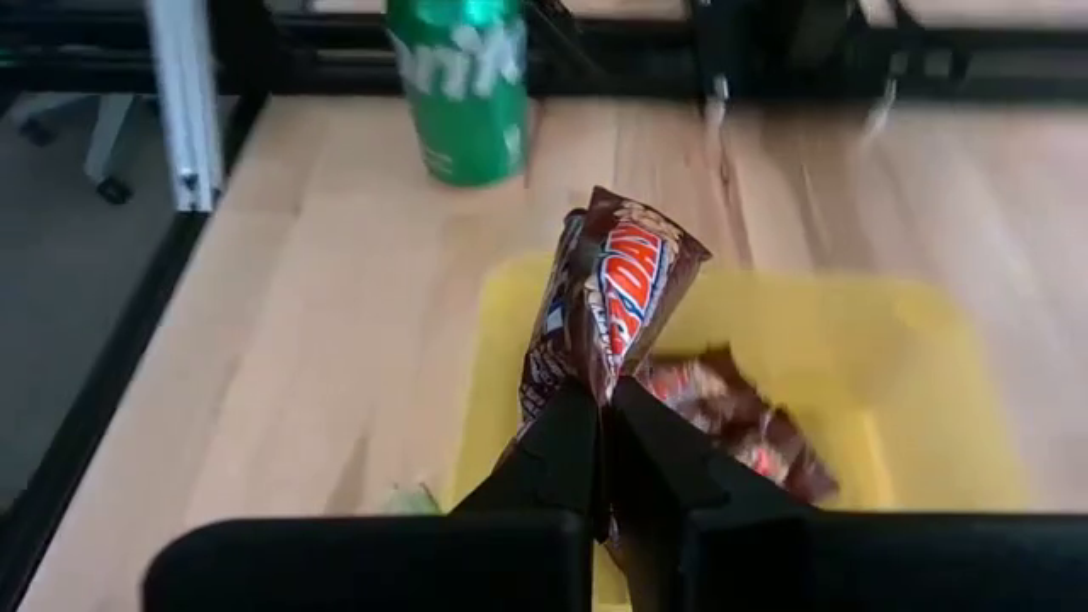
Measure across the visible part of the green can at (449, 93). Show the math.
Actual size ≈ 6.2 cm
Opposite edges: (405, 94), (526, 92)
Size in the image = √((526 - 405)² + (94 - 92)²) = 121 px
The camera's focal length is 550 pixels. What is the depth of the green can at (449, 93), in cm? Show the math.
Distance from the camera = focal length × actual size / size in the image = 550 × 6.2 / 121 = 28.2 cm
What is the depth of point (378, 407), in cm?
26.0
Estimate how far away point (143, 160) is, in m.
1.51
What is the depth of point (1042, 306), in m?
0.29
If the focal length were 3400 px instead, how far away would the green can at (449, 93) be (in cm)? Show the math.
Distance from the camera = focal length × actual size / size in the image = 3400 × 6.2 / 121 = 174.2 cm
